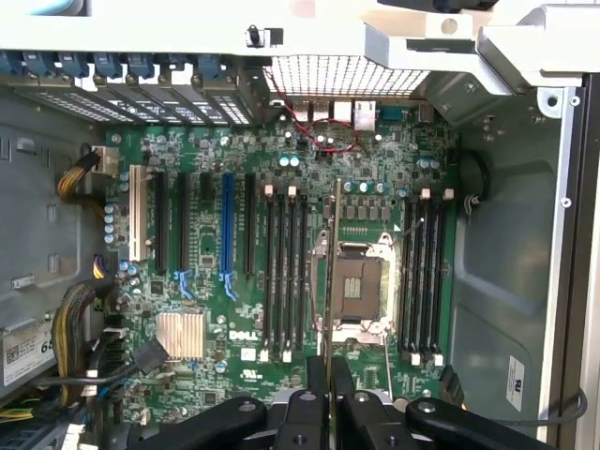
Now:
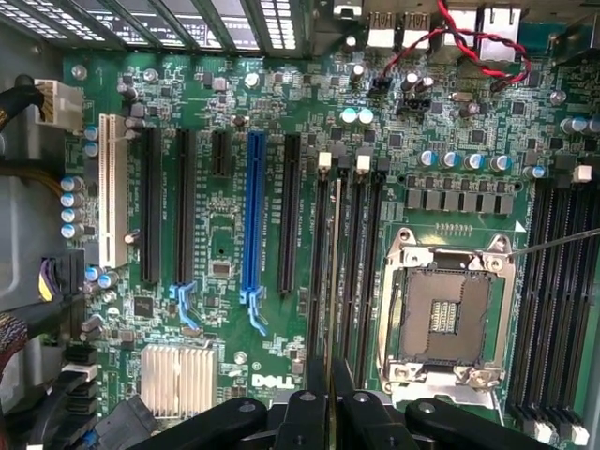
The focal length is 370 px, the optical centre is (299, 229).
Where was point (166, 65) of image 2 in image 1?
[170, 132]
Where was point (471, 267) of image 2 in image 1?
[367, 255]
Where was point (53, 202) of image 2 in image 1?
[98, 221]
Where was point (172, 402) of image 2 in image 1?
[177, 350]
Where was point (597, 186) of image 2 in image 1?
[435, 201]
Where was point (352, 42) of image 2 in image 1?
[283, 118]
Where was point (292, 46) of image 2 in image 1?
[246, 122]
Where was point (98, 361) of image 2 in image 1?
[127, 325]
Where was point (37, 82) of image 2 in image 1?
[93, 148]
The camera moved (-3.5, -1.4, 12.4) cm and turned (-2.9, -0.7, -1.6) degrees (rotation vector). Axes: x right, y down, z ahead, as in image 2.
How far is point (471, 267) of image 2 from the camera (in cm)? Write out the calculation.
Same point in image 1: (367, 255)
Lens distortion: small
With the camera's turn undone = (367, 255) rotated by (2.9, 0.7, 1.6) degrees = (371, 238)
Parallax in x = 371 − 471 = -100 px
Pixels from centre = 371 − 299 = 72 px
Depth = (focal length × move right − pixels from centre × move ahead) / parallax = (370 × (-3.5) − 72 × 12.4) / (-100) = (-1295 − 892.8) / (-100) = -2187.8 / (-100) = 21.9 cm
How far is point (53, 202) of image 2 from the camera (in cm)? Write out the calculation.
Same point in image 1: (98, 221)
Lens distortion: small
With the camera's turn undone = (98, 221) rotated by (2.9, 0.7, 1.6) degrees = (104, 197)
Parallax in x = 104 − 53 = 51 px
Pixels from centre = 104 − 299 = -195 px
Depth = (focal length × move right − pixels from centre × move ahead) / parallax = (370 × (-3.5) − (-195) × 12.4) / 51 = (-1295 − (-2418)) / 51 = 1123 / 51 = 22.0 cm
